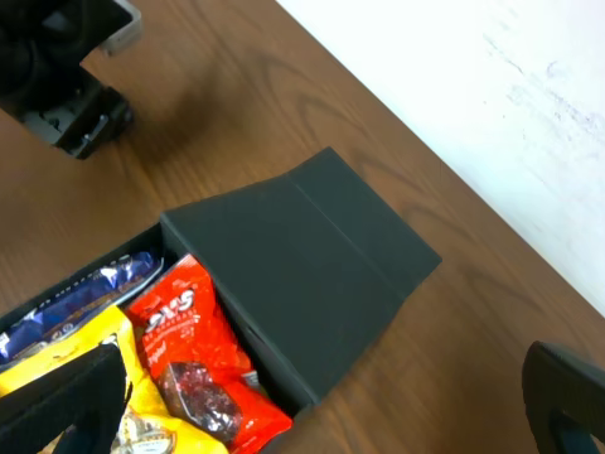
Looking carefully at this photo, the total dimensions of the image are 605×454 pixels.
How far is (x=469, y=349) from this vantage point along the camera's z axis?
441 millimetres

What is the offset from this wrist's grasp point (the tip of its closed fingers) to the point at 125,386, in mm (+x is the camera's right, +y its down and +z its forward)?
(-46, 4, 5)

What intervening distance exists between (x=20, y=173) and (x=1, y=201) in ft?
0.11

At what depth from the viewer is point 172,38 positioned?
557 millimetres

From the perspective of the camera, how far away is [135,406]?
11.61 inches

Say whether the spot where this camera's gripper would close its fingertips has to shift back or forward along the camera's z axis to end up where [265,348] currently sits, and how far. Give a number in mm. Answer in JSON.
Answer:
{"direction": "forward", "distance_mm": 225}

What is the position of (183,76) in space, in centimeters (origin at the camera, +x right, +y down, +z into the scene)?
(-15.3, -19.4, 53.1)

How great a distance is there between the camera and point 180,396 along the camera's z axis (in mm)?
307

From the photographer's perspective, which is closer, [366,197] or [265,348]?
[265,348]

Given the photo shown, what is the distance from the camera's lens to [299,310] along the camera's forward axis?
354 millimetres

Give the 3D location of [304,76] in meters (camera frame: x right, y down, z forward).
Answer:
(0.004, -0.213, 0.577)

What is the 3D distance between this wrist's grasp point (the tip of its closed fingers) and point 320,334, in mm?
260

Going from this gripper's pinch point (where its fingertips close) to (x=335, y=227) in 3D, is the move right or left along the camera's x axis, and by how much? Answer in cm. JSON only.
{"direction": "right", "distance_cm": 3.5}

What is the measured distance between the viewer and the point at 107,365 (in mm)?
91

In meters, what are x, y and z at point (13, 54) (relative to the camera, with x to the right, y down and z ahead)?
(-0.190, -0.114, 0.274)

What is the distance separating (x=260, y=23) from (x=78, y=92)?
1.180 feet

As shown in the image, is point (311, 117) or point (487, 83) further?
point (311, 117)

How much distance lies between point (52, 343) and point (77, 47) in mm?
223

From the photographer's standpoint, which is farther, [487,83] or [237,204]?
[487,83]

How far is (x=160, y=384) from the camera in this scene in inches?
12.33

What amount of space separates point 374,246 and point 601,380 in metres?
0.40

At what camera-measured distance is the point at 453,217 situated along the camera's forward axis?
51.9 cm

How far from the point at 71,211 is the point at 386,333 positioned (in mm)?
347

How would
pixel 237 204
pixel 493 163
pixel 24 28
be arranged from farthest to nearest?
pixel 493 163 > pixel 237 204 > pixel 24 28

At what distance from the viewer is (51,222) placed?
41.1cm

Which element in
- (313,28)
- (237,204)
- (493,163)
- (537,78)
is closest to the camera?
(237,204)

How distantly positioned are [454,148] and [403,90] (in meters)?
0.11
